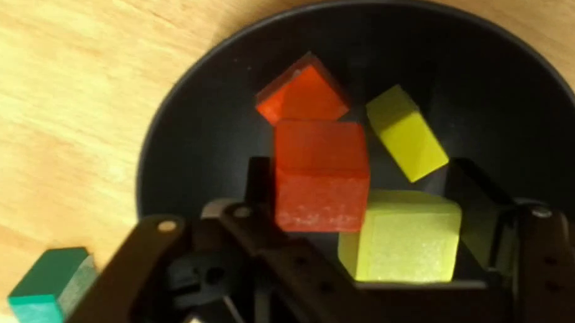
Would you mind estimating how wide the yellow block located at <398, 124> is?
roughly 0.7 inches
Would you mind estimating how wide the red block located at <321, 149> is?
roughly 1.2 inches
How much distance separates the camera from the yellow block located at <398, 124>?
7.2 inches.
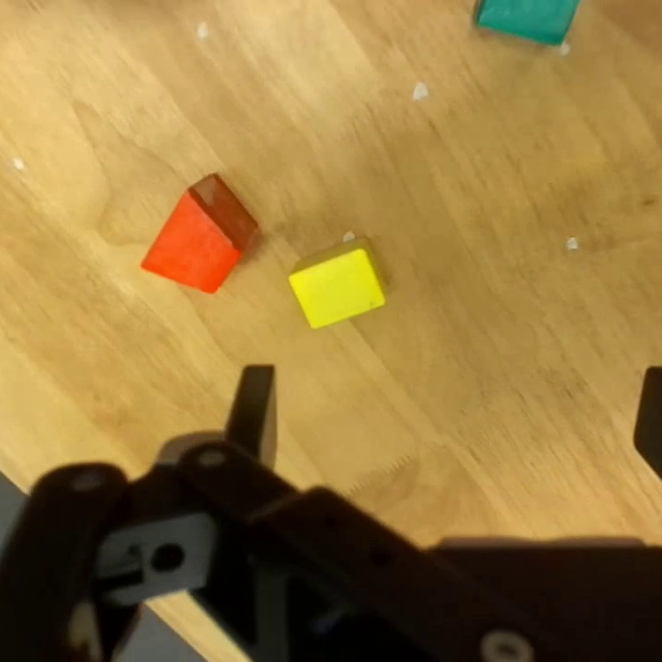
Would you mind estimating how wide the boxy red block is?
roughly 1.3 inches
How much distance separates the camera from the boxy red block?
10.8 inches.
